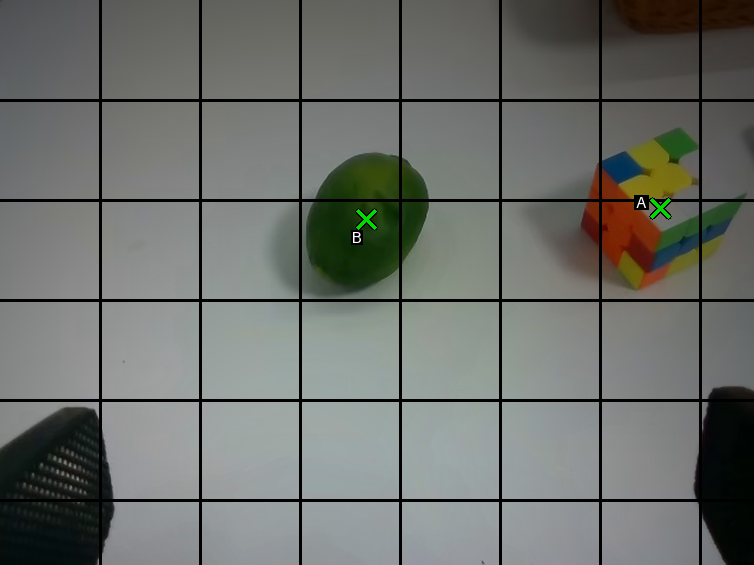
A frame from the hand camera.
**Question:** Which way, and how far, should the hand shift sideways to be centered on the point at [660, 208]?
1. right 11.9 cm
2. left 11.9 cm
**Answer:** 1

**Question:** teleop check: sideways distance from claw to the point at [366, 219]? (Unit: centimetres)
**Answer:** Left 0.7 cm

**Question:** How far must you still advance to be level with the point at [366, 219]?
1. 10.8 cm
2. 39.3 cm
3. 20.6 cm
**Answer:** 3

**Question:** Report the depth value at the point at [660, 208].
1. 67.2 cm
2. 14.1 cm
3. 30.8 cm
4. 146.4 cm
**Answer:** 3

